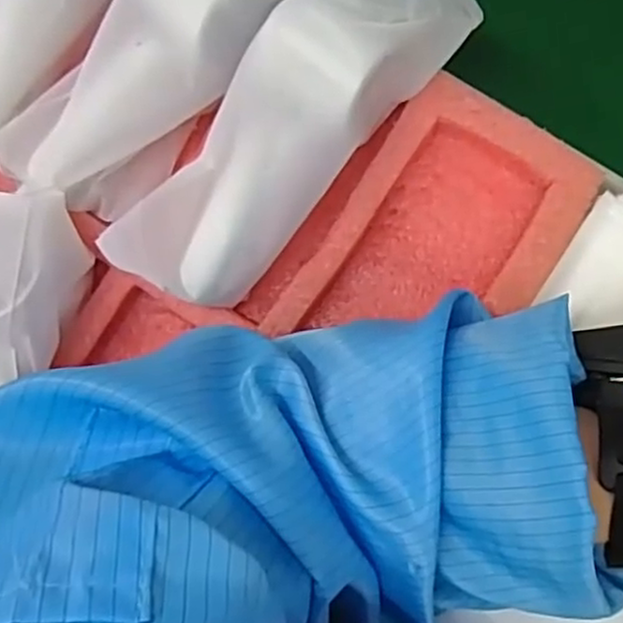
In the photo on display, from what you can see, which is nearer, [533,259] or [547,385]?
[547,385]

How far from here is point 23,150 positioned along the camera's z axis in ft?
1.18

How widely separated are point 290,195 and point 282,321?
0.211 ft

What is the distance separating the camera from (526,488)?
0.26 metres

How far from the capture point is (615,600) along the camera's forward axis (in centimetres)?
28.4

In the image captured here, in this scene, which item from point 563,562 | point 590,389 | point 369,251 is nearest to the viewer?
point 563,562

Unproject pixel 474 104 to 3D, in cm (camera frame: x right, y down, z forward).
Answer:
(8.1, -10.3, 34.4)

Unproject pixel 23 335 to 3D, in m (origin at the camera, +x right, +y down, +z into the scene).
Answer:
(-0.132, 0.011, 0.340)

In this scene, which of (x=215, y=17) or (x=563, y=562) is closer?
(x=563, y=562)

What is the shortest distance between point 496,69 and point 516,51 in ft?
0.05

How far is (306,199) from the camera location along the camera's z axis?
332 mm

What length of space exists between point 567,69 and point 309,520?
290mm

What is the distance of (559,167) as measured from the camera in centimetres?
33.6

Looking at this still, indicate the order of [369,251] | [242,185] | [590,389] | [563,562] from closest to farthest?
[563,562]
[590,389]
[242,185]
[369,251]

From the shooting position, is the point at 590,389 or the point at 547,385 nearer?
the point at 547,385

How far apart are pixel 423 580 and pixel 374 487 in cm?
4.1

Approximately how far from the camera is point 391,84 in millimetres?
329

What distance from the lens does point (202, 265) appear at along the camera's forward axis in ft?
1.12

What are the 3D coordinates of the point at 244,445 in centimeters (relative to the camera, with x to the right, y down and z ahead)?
(-2.3, 4.7, 25.8)

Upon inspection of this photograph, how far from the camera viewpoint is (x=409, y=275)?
0.36 m

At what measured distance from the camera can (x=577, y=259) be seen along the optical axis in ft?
1.10

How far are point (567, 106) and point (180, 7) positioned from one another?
220 millimetres

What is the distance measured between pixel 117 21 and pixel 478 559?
0.29 metres
